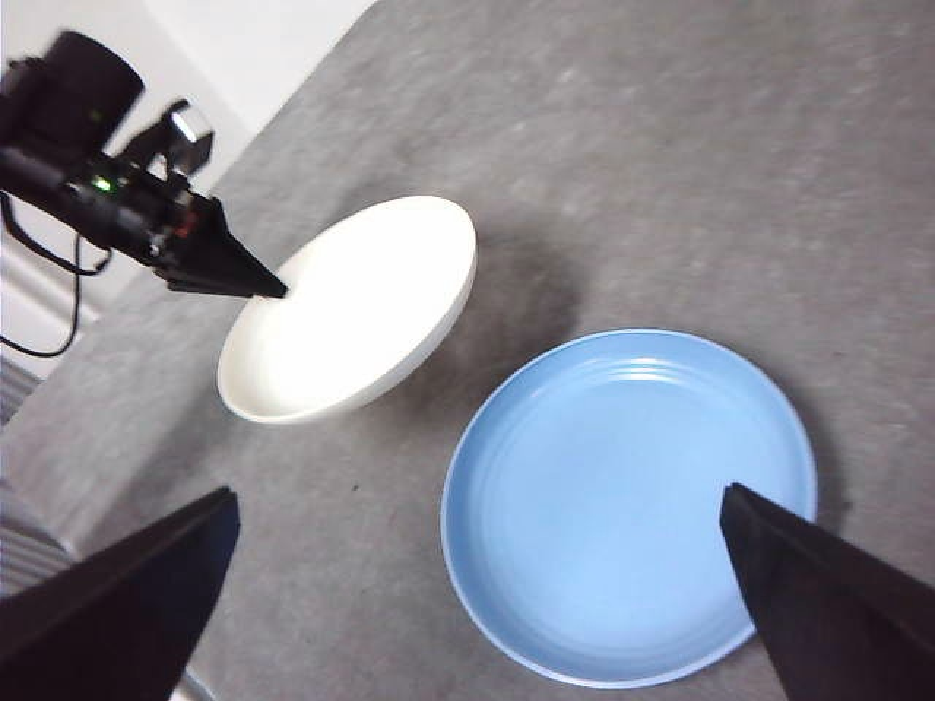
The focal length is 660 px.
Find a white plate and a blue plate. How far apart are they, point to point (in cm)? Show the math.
White plate: pixel (351, 308), depth: about 47.8 cm
Blue plate: pixel (628, 504), depth: about 35.8 cm
Difference across the image: about 20.8 cm
Depth difference = 47.8 - 35.8 = 12.0 cm
Total distance = sqrt(difference across the image^2 + depth difference^2) = sqrt(20.8^2 + 12.0^2) = 24.0 cm
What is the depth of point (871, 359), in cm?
35.2
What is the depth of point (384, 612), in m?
0.392
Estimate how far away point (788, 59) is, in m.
0.504
